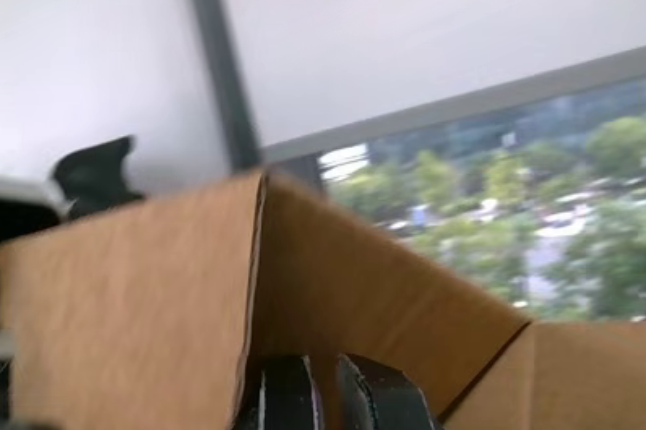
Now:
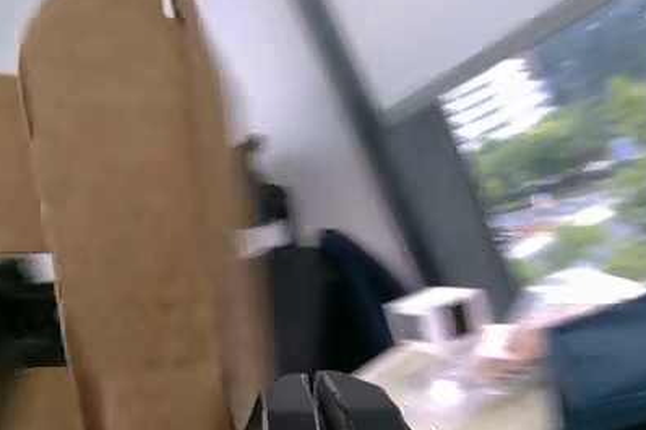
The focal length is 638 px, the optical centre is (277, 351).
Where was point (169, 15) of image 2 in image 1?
moved
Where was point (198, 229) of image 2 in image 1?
moved
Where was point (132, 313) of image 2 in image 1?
moved
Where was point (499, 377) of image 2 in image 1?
out of view
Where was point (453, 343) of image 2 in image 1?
hidden
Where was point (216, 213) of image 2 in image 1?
moved
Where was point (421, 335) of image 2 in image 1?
hidden
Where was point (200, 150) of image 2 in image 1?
moved
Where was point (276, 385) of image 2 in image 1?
on the gripper
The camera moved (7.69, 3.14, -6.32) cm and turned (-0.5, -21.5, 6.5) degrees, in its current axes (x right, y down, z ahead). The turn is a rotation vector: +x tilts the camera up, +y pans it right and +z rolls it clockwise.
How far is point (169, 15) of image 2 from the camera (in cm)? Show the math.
Match in image 1: it moved, so can't triangulate
Depth by eye ≈ 9.6 cm
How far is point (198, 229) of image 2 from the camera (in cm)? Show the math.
Match in image 1: it moved, so can't triangulate
Depth by eye ≈ 9.6 cm
